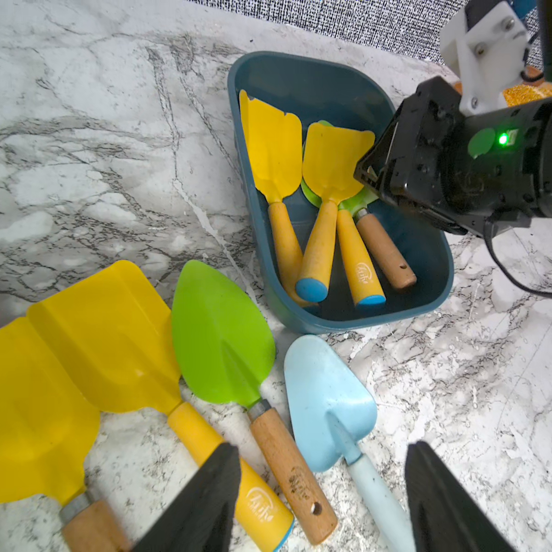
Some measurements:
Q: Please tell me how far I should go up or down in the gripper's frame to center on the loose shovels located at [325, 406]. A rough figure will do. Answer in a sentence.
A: Shift 102 millimeters down.
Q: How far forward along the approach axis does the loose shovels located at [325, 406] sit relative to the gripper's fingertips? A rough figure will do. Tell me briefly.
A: 111 millimeters along the approach axis.
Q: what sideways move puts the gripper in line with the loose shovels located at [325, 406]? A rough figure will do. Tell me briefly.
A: Maybe 6 millimeters right.
